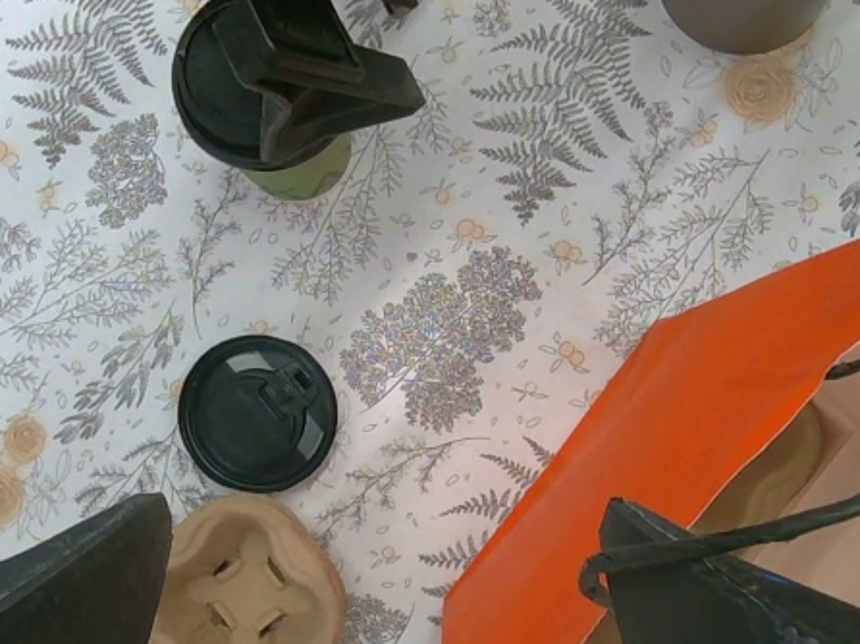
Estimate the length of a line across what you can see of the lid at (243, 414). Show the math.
True size ≈ 9.3 cm
Opposite edges: (178, 414), (336, 414)
Size in the image = 336 - 178 = 158 px
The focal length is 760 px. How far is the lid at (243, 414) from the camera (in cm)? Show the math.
Depth = focal length × true size / size in the image = 760 × 9.3 / 158 = 44.7 cm
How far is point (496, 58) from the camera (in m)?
0.464
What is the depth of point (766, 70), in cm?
45.4
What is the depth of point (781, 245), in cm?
45.1
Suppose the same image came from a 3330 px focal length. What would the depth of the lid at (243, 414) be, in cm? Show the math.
Depth = focal length × true size / size in the image = 3330 × 9.3 / 158 = 196.0 cm
